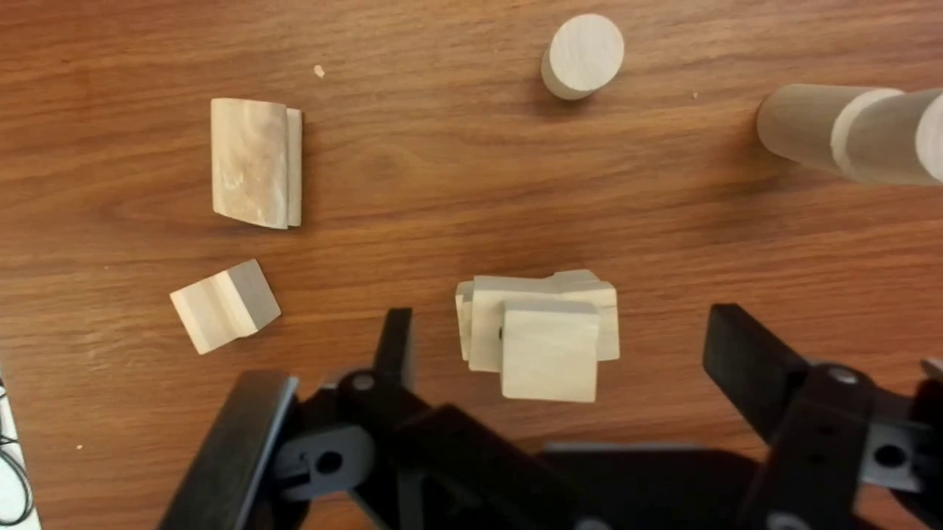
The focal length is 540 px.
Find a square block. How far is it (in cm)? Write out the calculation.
Location: (551, 326)
Opposite edges: (546, 400), (552, 300)
Size in the image = √((552 − 546)² + (400 − 300)²) = 100 px
Physical size ≈ 3.3 cm
Depth = focal length × physical size ÷ size in the image = 540 × 3.3 ÷ 100 = 17.8 cm
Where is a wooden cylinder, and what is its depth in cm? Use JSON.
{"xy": [807, 116], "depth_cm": 20.1}
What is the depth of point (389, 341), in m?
0.133
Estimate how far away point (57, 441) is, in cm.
28.8
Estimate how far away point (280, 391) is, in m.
0.108
